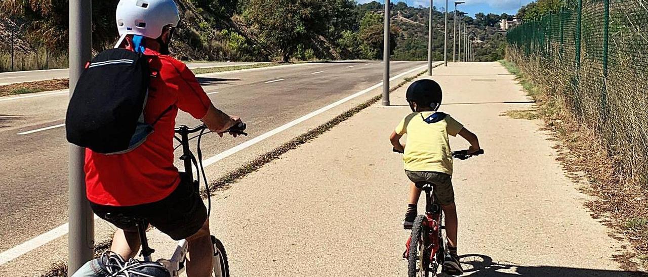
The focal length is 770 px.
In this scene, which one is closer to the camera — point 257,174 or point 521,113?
point 257,174

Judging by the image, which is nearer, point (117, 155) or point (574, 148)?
point (117, 155)

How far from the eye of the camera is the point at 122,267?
2805 mm

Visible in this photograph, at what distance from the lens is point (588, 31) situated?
431 inches

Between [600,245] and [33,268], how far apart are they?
12.6ft

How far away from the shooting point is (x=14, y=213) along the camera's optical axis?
20.7 feet

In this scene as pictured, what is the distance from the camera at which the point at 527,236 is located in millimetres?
5723

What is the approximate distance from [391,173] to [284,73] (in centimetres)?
2507

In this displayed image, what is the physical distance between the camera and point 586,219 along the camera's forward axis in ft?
20.4

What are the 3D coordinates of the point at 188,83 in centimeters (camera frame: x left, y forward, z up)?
(52, 294, 21)

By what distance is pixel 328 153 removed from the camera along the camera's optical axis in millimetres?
9508

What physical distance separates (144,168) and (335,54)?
67010 mm

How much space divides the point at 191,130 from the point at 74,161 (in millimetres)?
732

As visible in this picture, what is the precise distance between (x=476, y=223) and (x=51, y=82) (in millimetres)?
18175

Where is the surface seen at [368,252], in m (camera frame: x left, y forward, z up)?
(-0.31, 5.29, -0.79)

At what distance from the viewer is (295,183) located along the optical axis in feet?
24.9

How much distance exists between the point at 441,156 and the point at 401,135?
45cm

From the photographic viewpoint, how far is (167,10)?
299 centimetres

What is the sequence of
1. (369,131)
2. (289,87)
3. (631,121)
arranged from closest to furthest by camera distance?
(631,121), (369,131), (289,87)

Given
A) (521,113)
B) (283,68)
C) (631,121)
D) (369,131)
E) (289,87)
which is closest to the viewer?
(631,121)

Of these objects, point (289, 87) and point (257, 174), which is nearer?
point (257, 174)

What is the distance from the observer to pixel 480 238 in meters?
5.66

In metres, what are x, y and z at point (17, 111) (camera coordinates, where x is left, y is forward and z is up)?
(5.83, 14.59, 0.52)
